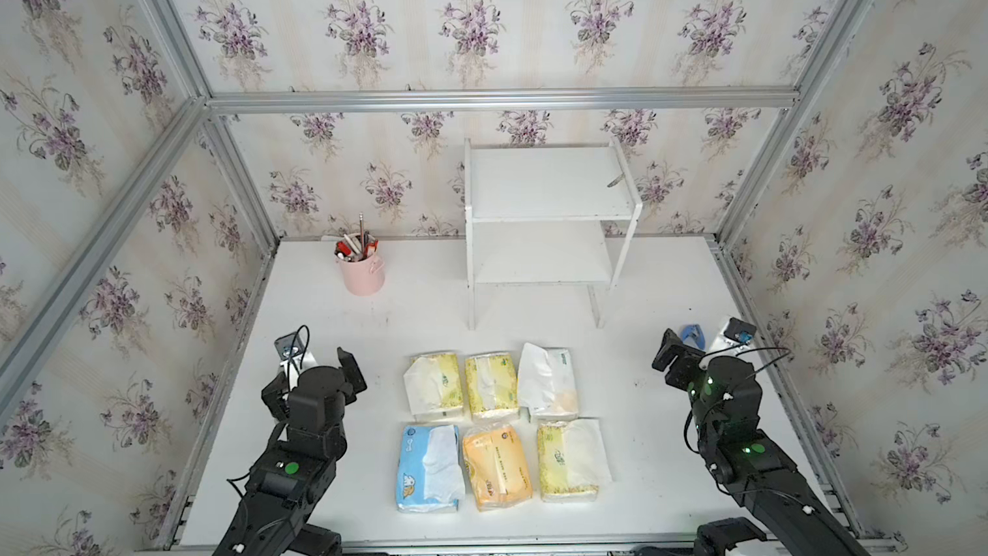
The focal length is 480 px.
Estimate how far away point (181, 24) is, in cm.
84.9
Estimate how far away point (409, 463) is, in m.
0.81
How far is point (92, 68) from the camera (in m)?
0.73
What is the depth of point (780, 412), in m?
0.94
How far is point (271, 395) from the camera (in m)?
0.70
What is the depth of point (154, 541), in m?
0.81
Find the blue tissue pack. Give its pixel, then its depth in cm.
(430, 472), 79.6 cm
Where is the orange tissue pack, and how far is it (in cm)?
(495, 456), 84.1 cm
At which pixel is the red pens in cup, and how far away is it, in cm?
(353, 248), 107.1 cm
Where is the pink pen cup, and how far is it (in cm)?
(366, 275), 105.7 cm
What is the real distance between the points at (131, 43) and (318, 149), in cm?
36.8
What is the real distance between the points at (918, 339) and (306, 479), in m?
0.92
